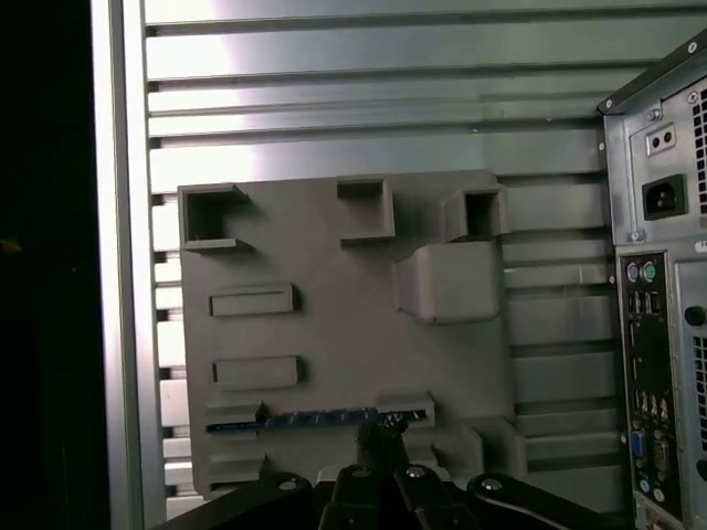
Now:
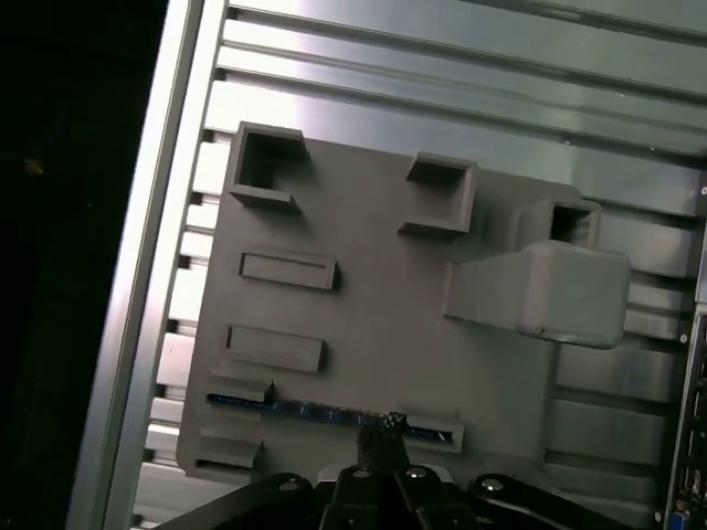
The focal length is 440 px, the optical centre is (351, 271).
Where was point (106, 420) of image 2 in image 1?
[126, 469]
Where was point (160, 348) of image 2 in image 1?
[159, 395]
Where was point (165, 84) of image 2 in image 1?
[108, 163]
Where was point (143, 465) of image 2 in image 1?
[167, 500]
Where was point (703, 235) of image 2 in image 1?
[608, 186]
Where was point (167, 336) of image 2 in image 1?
[162, 383]
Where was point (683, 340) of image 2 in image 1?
[612, 281]
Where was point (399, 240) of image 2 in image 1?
[344, 252]
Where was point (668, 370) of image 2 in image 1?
[607, 310]
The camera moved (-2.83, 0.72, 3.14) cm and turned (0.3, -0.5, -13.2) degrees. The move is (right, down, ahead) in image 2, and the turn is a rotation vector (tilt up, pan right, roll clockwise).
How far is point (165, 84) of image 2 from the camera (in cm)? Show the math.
Match in image 1: (108, 163)
Lens distortion: small
With the camera's turn undone = (108, 163) rotated by (-0.3, 0.5, 13.2) degrees = (144, 114)
Disparity in y = 114 - 84 = 30 px
Pixels from centre = 114 - 271 = -157 px
Depth = (focal length * move down - pixels from centre * move ahead) / disparity = (440 * 0.72 - (-157) * 3.14) / 30 = (316.8 - (-492.98)) / 30 = 809.78 / 30 = 27.0 cm
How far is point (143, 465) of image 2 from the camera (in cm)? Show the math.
Match in image 1: (167, 500)
Lens distortion: small
With the camera's turn undone = (167, 500) rotated by (-0.3, 0.5, 13.2) degrees = (123, 454)
Disparity in x = 123 - 143 = -20 px
Pixels from centre = 123 - 351 = -228 px
Depth = (focal length * move right - pixels from centre * move ahead) / disparity = (440 * (-2.83) - (-228) * 3.14) / (-20) = (-1245.2 - (-715.92)) / (-20) = -529.28 / (-20) = 26.5 cm
